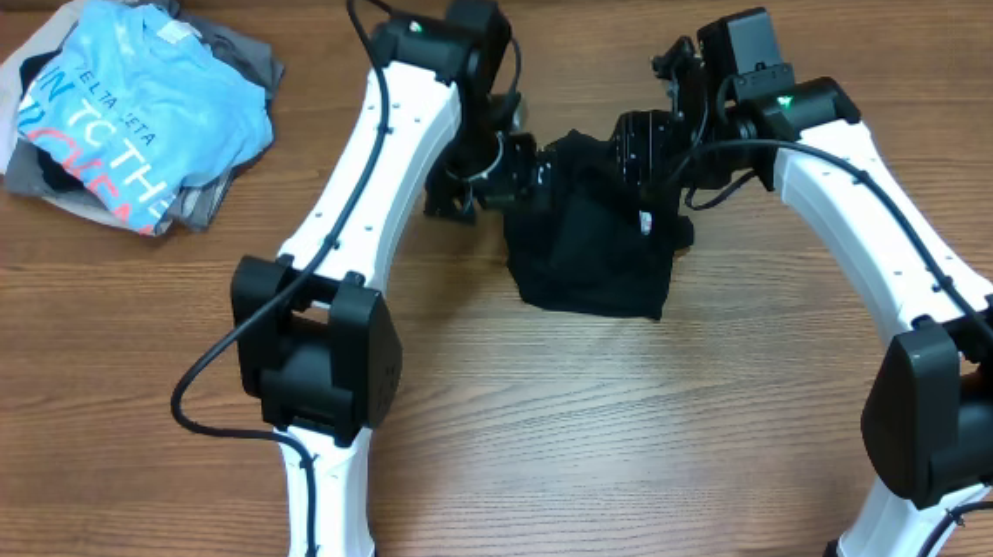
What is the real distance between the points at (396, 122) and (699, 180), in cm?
32.7
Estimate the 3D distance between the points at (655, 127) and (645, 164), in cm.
3.5
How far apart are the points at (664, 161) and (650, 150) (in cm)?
1.8
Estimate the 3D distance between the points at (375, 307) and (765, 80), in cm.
36.8
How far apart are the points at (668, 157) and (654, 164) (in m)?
0.019
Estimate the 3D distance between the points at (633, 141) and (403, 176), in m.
0.278
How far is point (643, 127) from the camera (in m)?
0.741
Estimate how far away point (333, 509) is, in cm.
60.0
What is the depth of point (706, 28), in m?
0.667
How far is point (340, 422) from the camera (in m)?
0.536
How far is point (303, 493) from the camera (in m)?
0.594
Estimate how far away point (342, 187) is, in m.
0.528
